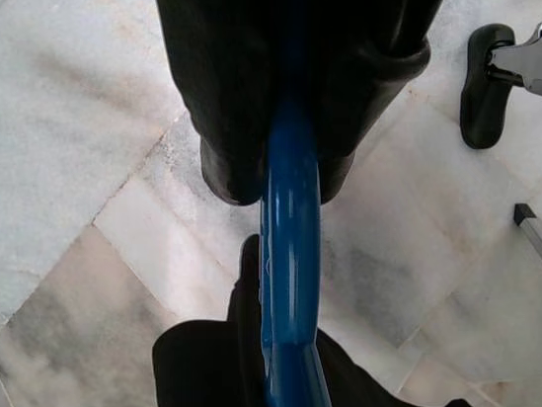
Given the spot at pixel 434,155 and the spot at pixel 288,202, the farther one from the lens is the spot at pixel 434,155.
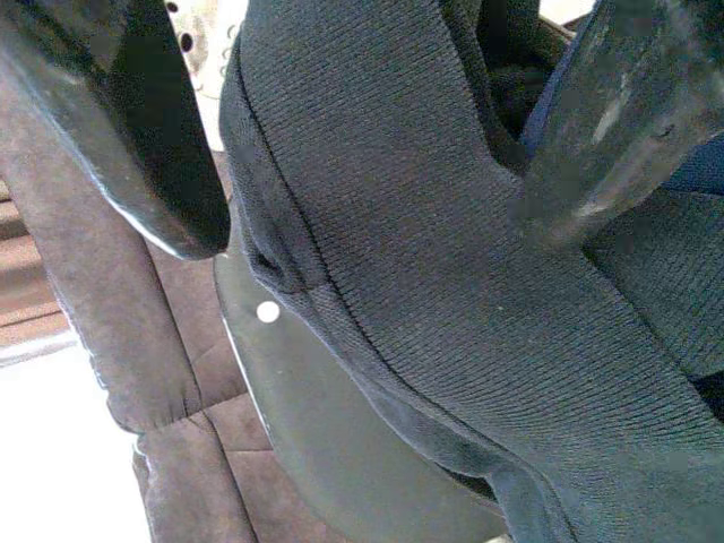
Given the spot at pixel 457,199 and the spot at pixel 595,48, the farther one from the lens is the spot at pixel 457,199.
